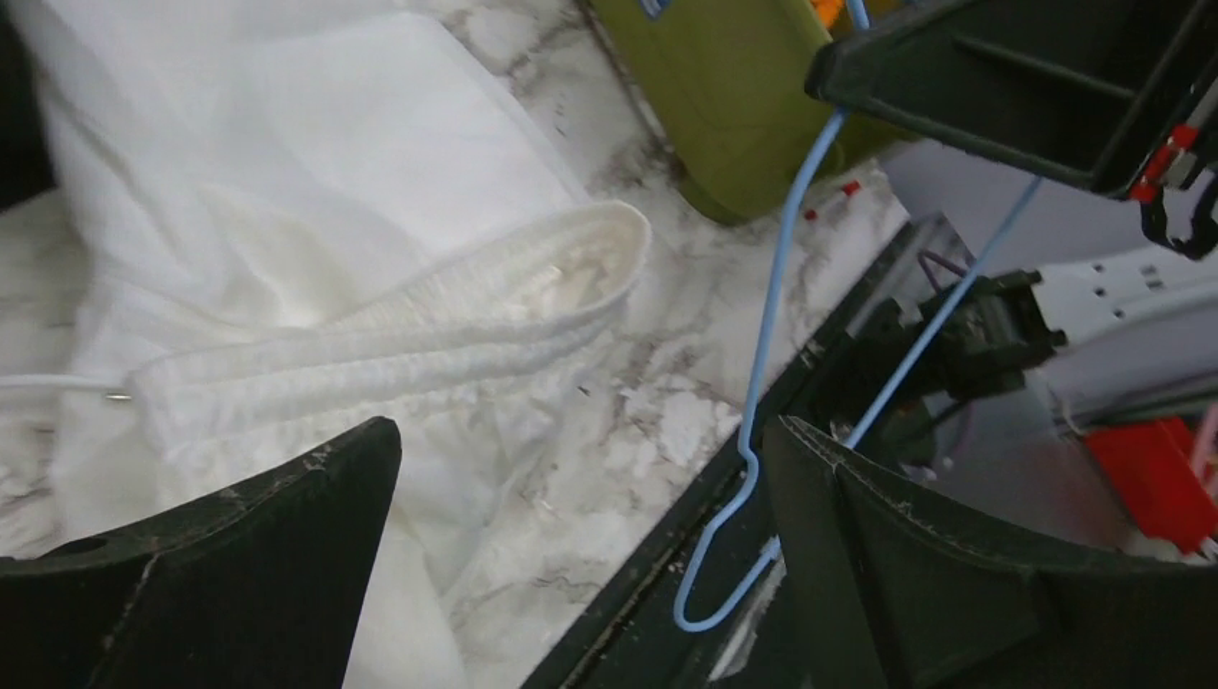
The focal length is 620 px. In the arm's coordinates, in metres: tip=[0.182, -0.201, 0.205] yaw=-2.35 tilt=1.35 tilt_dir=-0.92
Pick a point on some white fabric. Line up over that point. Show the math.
White fabric: at (365, 264)
Where the gripper would land: (420, 517)
Gap right in the picture ≈ -0.037 m
Gap up in the picture ≈ 0.118 m
Picture right, in the arm's axes = (cos(yaw), sin(yaw)) = (cos(-2.35), sin(-2.35)) = (-0.703, -0.711)
Picture up, in the arm's axes = (-sin(yaw), cos(yaw)) = (0.711, -0.703)
Move = gap right * picture right + gap up * picture up = -0.037 * (-0.703, -0.711) + 0.118 * (0.711, -0.703) = (0.110, -0.057) m
Goal = tip + move = (0.182, -0.201) + (0.110, -0.057) = (0.292, -0.258) m
Distance to move = sqrt(0.110^2 + (-0.057)^2) = 0.124 m
Lined up before moving (within 0.02 m)? 0.124 >= 0.02, so no
